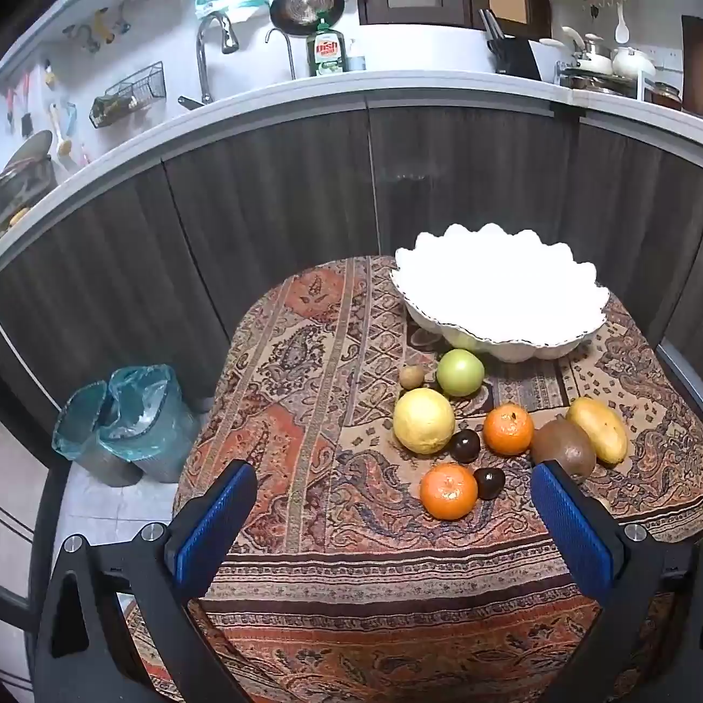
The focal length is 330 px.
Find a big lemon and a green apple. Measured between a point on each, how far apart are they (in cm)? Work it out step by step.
Big lemon: at (423, 413), depth ≈ 27.1 cm
Green apple: at (458, 369), depth ≈ 32.1 cm
Gap in the image plane ≈ 5.3 cm
Depth gap = 32.1 − 27.1 = 5.0 cm
Total distance = √(gap in the image plane² + depth gap²) = √(5.3² + 5.0²) = 7.3 cm
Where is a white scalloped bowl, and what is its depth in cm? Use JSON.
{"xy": [452, 282], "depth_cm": 47.2}
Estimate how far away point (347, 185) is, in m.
0.563
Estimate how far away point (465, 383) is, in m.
0.320
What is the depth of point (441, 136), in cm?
51.8
